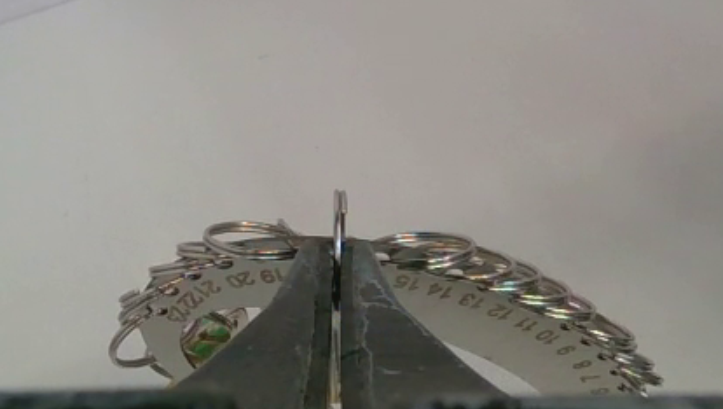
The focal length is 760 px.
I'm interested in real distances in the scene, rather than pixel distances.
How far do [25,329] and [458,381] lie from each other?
380 millimetres

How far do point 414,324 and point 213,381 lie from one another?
0.030 m

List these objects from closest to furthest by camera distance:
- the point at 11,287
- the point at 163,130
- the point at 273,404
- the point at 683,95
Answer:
the point at 273,404 → the point at 11,287 → the point at 683,95 → the point at 163,130

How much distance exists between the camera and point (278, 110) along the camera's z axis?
50.7 cm

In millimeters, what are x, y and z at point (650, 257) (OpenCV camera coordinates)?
(149, 27, 393)

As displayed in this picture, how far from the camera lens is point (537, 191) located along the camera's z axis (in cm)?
43.2

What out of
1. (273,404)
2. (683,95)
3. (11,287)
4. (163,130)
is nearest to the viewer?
(273,404)

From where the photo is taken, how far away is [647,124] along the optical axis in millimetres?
459

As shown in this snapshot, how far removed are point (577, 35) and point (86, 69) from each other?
364 millimetres

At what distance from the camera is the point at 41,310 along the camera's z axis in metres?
0.414

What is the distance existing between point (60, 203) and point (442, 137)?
0.244m

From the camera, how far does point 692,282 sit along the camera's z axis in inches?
14.97

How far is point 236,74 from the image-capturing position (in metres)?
0.542

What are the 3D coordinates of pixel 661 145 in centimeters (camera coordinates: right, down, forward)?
(17.7, -3.5, 44.6)

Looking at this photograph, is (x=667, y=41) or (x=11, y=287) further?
(x=667, y=41)

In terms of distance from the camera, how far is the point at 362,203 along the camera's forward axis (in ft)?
1.448

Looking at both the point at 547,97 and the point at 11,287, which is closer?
the point at 11,287

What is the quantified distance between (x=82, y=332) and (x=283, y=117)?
0.619 feet

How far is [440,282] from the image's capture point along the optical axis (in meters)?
0.158

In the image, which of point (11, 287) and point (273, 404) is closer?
point (273, 404)

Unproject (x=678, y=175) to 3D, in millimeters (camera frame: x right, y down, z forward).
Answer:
(179, -17, 429)

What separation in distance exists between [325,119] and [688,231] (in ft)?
0.753

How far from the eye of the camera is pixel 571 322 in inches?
6.52
